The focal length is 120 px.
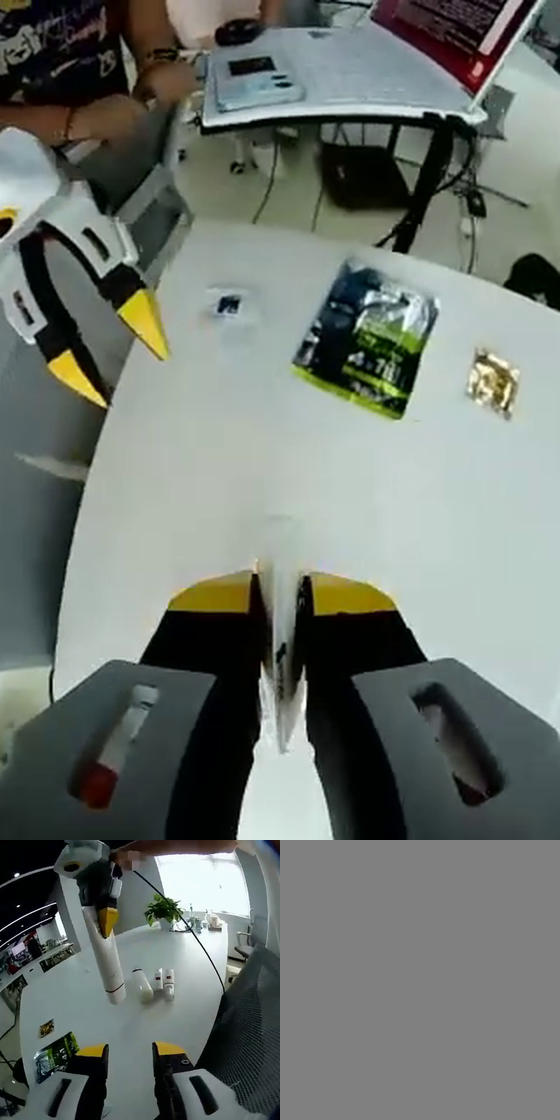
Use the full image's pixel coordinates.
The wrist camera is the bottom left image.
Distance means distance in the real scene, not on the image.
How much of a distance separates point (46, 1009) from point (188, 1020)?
19.45 inches

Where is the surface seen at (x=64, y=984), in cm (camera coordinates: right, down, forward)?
(-36.6, 1.8, 52.5)

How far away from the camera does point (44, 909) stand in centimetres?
339.2

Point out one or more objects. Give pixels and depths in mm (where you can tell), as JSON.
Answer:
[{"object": "potted plant", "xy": [162, 909], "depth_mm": 999}, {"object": "white bottle", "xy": [140, 986], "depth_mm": 332}, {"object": "white table", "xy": [82, 1009], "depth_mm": 344}, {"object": "long white tube", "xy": [106, 964], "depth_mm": 199}, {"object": "grey mesh chair", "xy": [263, 1032]}]

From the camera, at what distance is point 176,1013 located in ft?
0.902

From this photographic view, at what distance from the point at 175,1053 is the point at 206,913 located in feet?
5.592

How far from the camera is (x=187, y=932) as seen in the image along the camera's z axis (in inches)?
37.08

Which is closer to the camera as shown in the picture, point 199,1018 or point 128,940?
point 199,1018

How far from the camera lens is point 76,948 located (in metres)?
2.628

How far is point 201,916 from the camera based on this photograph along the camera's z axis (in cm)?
198.0

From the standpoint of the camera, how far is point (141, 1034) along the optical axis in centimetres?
24.2

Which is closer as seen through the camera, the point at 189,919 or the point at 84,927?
the point at 189,919

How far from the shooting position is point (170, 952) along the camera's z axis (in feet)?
1.932

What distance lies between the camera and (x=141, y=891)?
2345 millimetres

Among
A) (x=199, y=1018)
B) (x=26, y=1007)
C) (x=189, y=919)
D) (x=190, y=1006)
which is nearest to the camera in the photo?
(x=199, y=1018)

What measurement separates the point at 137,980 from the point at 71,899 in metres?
2.851

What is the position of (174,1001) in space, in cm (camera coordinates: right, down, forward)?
(9.1, 5.6, 30.8)

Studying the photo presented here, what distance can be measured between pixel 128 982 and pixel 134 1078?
0.310m
